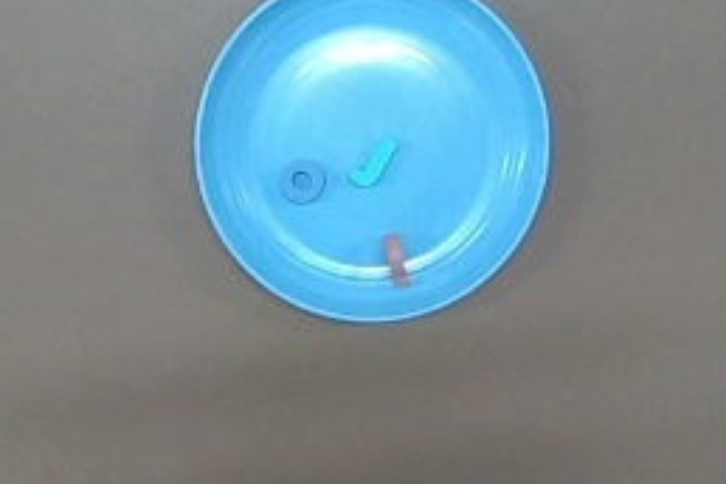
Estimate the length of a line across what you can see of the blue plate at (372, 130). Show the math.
Real span ≈ 19.6 cm
Edge pixels: (198, 144), (547, 144)
Span in pixels = 547 − 198 = 349 px
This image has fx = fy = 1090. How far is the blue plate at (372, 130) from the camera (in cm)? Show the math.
Distance = focal length × real span / span in pixels = 1090 × 19.6 / 349 = 61.2 cm
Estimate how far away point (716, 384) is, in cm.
65.8
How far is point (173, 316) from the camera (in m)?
0.651
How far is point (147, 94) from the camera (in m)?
0.628
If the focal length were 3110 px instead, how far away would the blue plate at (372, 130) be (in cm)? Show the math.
Distance = focal length × real span / span in pixels = 3110 × 19.6 / 349 = 174.7 cm
